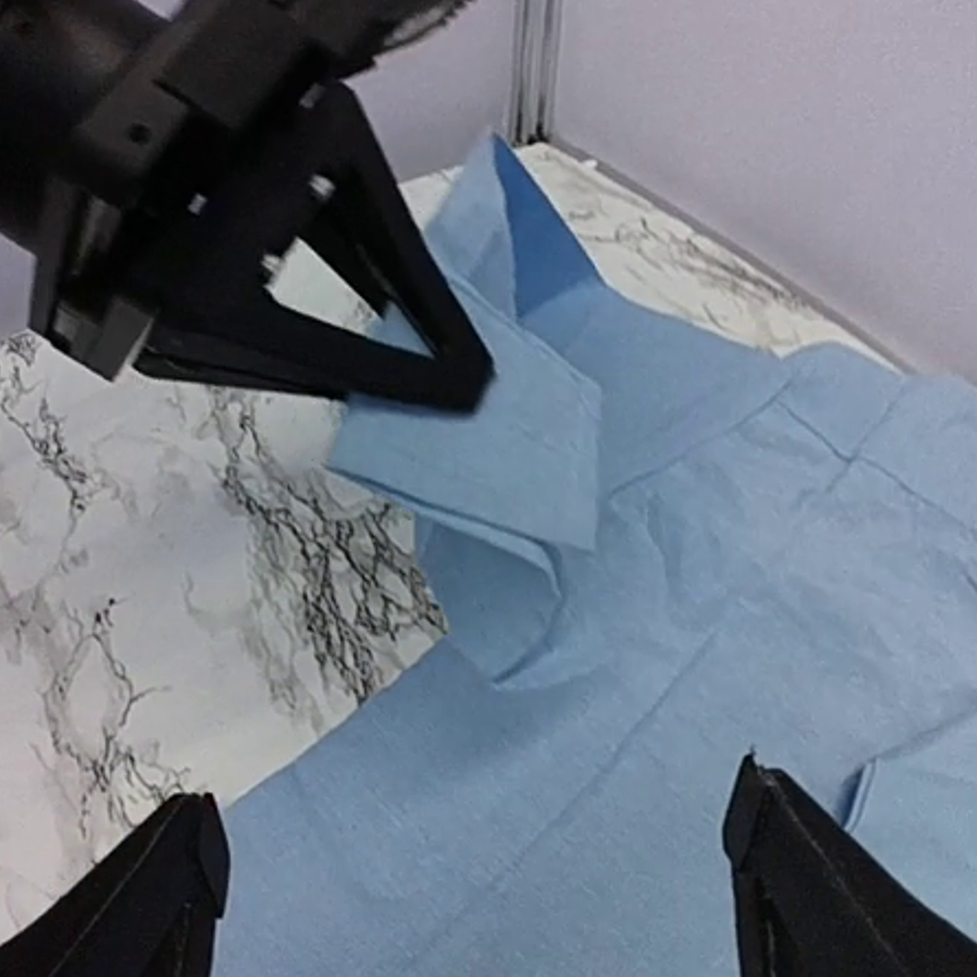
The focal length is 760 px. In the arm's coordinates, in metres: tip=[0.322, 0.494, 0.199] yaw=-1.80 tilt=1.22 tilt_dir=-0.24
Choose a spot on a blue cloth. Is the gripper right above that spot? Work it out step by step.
Blue cloth: pixel (703, 547)
Going straight down, the gripper lands at: (443, 960)
Error right in the image ≈ 0.123 m
Error up in the image ≈ 0.174 m
Image right, in the arm's axes = (cos(yaw), sin(yaw)) = (cos(-1.80), sin(-1.80)) = (-0.227, -0.974)
Image up, in the arm's axes = (-sin(yaw), cos(yaw)) = (0.974, -0.227)
Move = error right × image right + error up × image up = 0.123 × (-0.227, -0.974) + 0.174 × (0.974, -0.227) = (0.142, -0.159) m
Goal = tip + move = (0.322, 0.494) + (0.142, -0.159) = (0.464, 0.335) m
Length of the move = √(0.142² + (-0.159)²) = 0.213 m
Lined up (within 0.02 m)? 0.213 ≥ 0.02, so no
